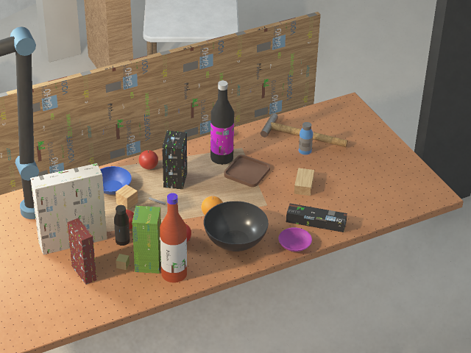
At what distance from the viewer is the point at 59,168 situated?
4.065m

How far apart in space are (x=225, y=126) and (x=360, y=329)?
1.195 metres

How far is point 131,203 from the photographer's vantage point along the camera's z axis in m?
3.592

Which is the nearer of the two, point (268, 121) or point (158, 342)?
point (268, 121)

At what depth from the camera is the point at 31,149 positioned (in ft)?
11.162

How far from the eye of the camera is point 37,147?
3.963 m

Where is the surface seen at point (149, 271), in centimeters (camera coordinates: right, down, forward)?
(-25.6, 28.2, 337.2)

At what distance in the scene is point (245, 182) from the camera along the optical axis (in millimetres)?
3690

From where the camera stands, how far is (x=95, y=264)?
330.6 cm

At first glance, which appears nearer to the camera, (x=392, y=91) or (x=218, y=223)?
(x=218, y=223)

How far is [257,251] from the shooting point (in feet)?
11.333

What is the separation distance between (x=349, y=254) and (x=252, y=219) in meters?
1.332

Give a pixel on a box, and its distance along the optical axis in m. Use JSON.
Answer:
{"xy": [82, 251], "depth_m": 3.252}

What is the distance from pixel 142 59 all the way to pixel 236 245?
0.900m

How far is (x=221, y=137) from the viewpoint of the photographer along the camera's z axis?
3704 mm

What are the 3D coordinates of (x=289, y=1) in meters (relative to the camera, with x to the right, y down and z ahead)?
(0.301, -0.972, 6.335)

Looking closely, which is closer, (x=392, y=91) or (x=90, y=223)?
(x=90, y=223)

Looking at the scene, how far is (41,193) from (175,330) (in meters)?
1.305
